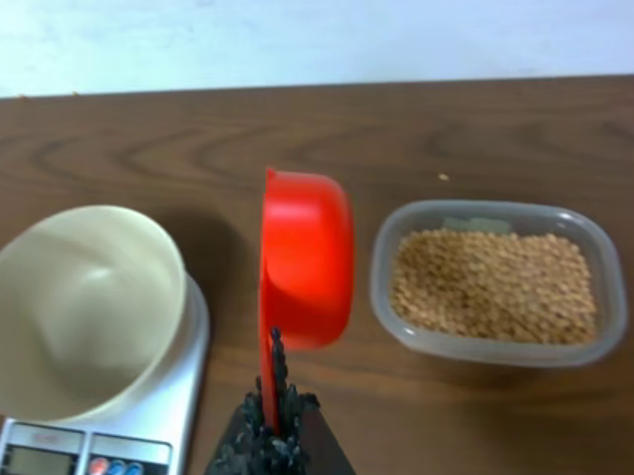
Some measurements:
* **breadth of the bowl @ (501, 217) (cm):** 16.3
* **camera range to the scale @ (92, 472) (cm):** 36.9
